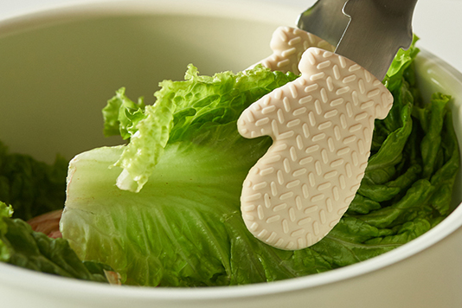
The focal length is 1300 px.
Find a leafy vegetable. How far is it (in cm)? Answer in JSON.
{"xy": [214, 176], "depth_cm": 37.0}
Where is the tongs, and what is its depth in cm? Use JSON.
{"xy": [355, 30], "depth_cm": 38.0}
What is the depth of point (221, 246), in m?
0.37
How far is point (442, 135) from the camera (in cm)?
39.4
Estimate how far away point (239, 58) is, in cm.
43.7
